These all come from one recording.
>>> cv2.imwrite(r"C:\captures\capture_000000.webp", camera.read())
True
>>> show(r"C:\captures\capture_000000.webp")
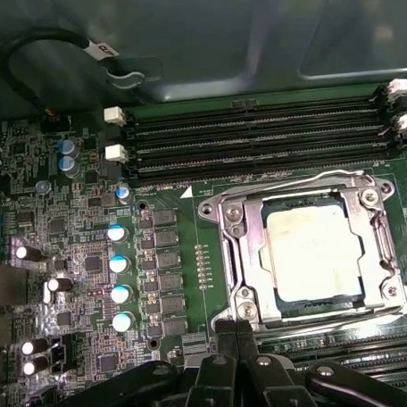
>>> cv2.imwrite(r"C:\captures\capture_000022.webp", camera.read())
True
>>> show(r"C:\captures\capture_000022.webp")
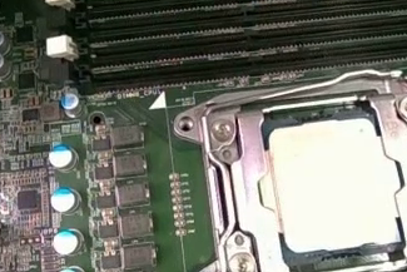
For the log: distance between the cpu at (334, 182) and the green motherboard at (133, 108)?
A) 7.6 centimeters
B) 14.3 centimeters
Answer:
A
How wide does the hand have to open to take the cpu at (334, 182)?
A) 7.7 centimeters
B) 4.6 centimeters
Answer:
B
